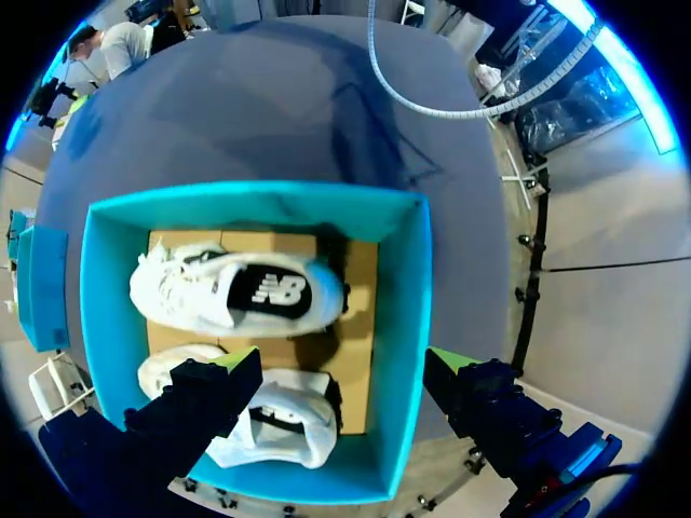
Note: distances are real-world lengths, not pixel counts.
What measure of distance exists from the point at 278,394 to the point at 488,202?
0.414 metres

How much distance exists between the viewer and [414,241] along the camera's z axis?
17.5 cm

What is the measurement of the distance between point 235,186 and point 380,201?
10.9cm

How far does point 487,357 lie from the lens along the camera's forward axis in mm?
303

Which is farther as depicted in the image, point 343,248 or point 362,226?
point 343,248

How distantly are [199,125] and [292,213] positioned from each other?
30.3 cm

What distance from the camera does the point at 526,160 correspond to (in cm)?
124.8

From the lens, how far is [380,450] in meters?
0.192

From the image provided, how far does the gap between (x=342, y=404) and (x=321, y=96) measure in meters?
0.482

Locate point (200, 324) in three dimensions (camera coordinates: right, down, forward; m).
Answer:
(-0.134, 0.056, 0.178)

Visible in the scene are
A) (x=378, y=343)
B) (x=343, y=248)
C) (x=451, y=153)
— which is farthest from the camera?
(x=451, y=153)

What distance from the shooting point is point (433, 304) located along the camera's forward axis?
30.1cm

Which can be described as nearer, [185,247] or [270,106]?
[185,247]

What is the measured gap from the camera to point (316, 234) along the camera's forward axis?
0.924ft

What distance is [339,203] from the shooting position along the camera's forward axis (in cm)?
17.2

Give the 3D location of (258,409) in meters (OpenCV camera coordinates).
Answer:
(-0.104, 0.177, 0.223)

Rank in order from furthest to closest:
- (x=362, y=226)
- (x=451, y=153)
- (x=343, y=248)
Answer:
(x=451, y=153), (x=343, y=248), (x=362, y=226)

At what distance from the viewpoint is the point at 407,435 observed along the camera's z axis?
0.483 feet

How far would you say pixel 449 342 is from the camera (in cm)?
29.9

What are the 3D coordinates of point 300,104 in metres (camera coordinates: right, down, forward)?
(-0.072, -0.267, 0.308)

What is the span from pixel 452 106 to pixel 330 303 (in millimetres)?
446

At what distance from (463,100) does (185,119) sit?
563mm
